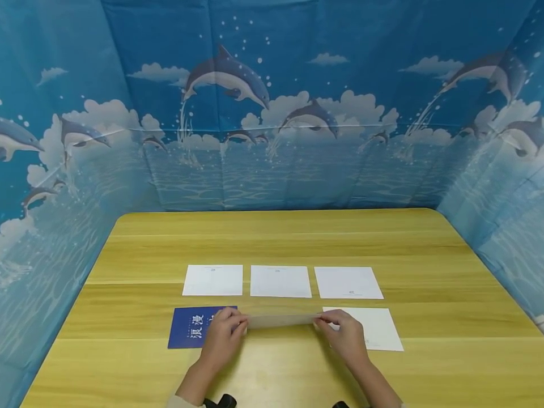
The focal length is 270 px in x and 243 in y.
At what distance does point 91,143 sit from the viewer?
606 mm

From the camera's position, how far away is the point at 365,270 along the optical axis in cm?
71.2

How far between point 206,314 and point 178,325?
6.4cm

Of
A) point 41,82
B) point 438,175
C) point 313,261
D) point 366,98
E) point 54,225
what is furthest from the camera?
point 438,175

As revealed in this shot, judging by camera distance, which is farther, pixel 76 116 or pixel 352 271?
pixel 352 271

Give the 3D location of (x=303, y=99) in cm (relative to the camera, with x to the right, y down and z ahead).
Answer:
(7.2, -26.7, 63.2)

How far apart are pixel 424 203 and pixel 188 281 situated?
2.516 ft

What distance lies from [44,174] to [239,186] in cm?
47.1

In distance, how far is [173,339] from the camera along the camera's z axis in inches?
21.23

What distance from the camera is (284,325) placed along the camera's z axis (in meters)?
0.569

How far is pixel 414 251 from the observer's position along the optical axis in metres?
0.778

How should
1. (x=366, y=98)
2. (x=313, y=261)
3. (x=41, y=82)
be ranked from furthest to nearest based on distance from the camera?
(x=313, y=261) → (x=366, y=98) → (x=41, y=82)

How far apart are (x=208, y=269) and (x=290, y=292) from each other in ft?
0.702

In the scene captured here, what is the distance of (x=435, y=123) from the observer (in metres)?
0.725

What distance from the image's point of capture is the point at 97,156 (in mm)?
640

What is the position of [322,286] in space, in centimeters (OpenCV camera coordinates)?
(11.9, 22.0, 66.5)

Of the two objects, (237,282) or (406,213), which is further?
(406,213)

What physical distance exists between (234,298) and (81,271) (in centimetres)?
38.7

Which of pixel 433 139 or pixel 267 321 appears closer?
pixel 267 321

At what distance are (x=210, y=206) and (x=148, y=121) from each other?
1.105 feet

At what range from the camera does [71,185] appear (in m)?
0.559

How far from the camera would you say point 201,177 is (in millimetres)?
760

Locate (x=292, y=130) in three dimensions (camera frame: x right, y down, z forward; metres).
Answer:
(0.049, -0.208, 0.694)
